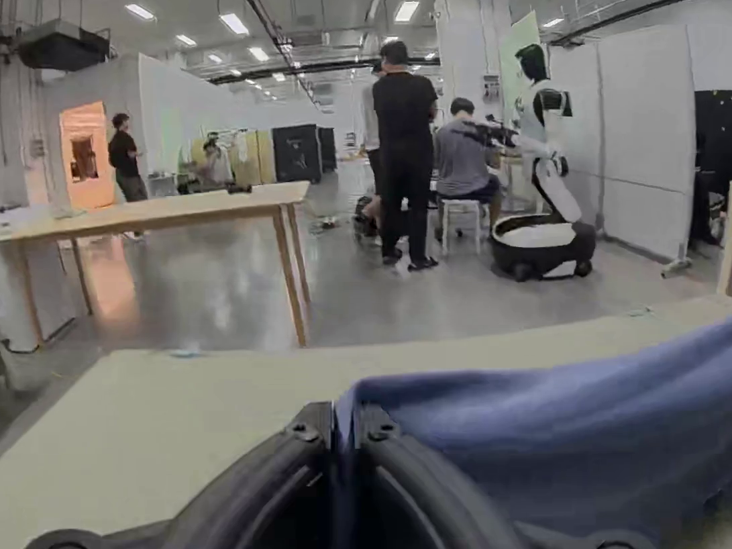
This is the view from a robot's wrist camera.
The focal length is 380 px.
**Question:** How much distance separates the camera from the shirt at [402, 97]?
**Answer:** It's about 2509 mm away.

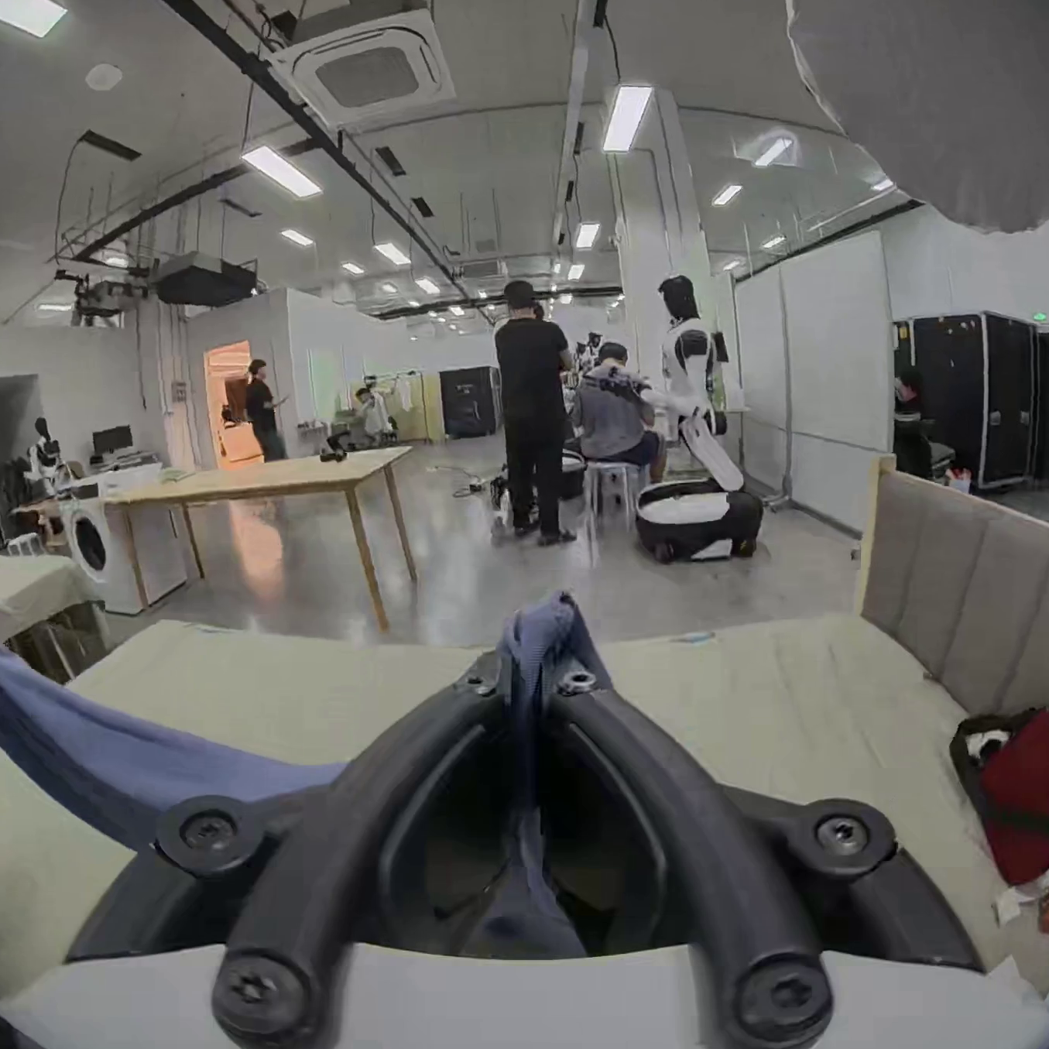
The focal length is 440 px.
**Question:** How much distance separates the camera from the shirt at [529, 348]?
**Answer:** It's about 2655 mm away.

